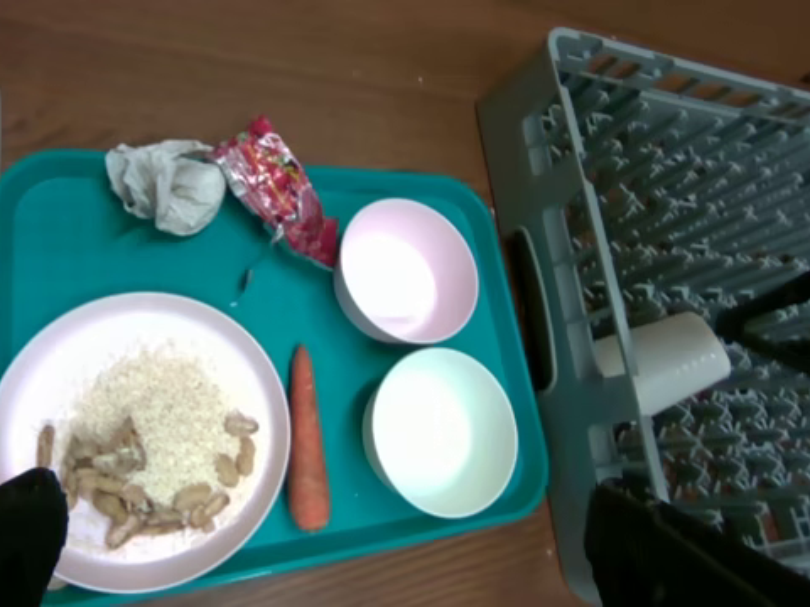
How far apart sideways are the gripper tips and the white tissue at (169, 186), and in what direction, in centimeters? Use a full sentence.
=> The lateral offset of the white tissue at (169, 186) from the gripper fingertips is 10.7 centimeters to the left.
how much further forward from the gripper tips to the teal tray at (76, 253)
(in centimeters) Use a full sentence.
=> Looking down the gripper's axis, the fingertips are behind the teal tray at (76, 253) by 29.2 centimeters.
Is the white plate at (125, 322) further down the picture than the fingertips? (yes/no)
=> No.
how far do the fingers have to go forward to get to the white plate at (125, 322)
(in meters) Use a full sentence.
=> Along the tool axis, the white plate at (125, 322) sits beyond the tool tip by 0.257 meters.
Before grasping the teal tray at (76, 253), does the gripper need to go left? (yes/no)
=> Yes
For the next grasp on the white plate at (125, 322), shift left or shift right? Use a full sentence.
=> The side of the gripper that the white plate at (125, 322) is on is the left.
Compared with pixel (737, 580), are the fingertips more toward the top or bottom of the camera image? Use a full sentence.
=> The fingertips are nearer the top of the camera image than pixel (737, 580).
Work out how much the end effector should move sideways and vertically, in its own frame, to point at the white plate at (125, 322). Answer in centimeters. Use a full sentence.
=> It's 13.7 centimeters to the left and 10.2 centimeters down in the gripper's frame.
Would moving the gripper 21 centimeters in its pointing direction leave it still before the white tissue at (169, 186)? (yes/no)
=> Yes
